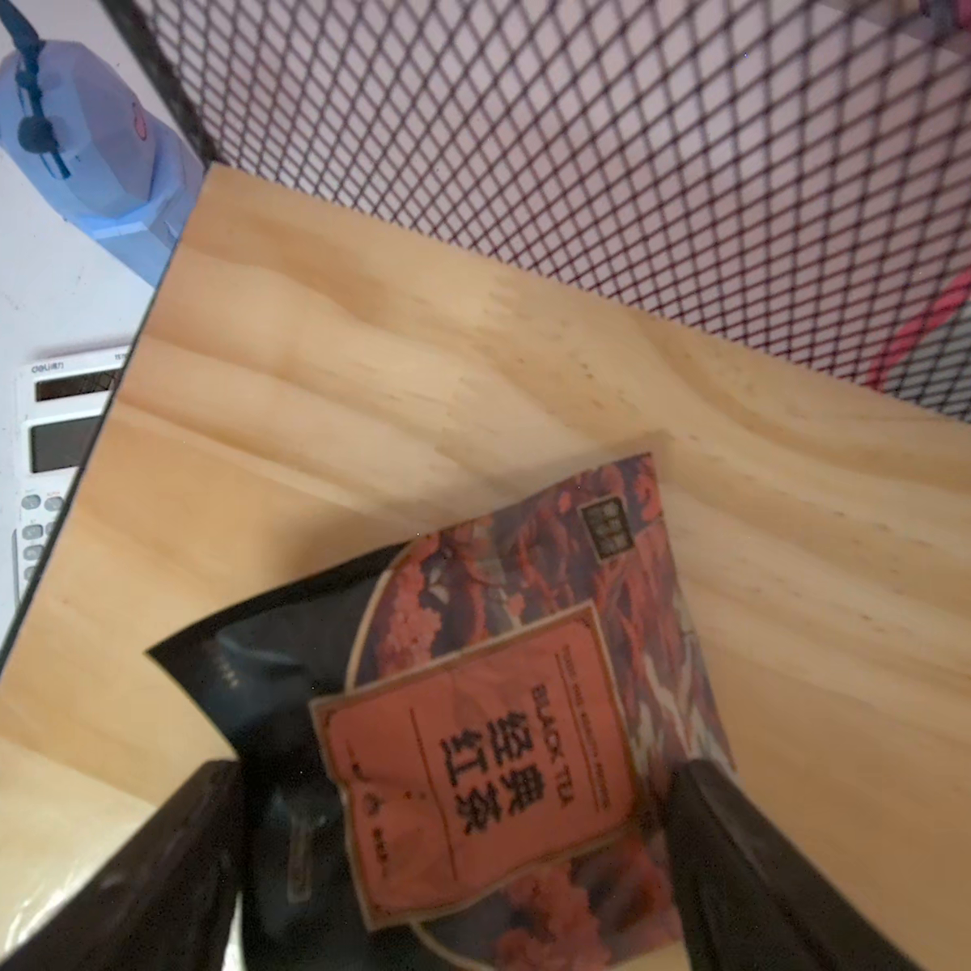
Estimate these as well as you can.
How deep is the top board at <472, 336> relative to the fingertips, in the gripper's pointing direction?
5.1 centimetres
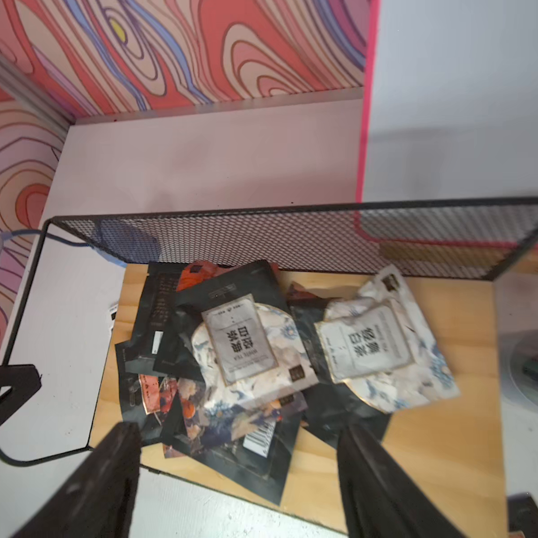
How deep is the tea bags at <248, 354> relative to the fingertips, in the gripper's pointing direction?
9.3 centimetres
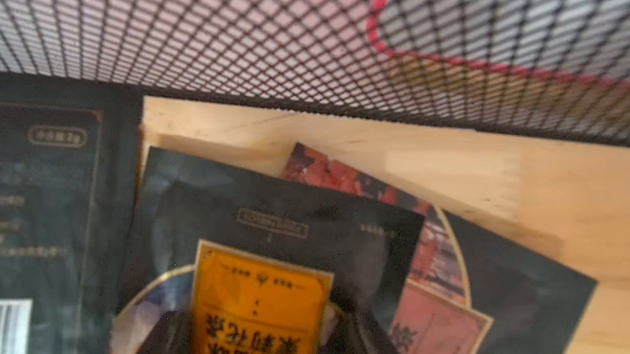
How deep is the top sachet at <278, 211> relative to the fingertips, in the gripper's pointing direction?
1.6 centimetres
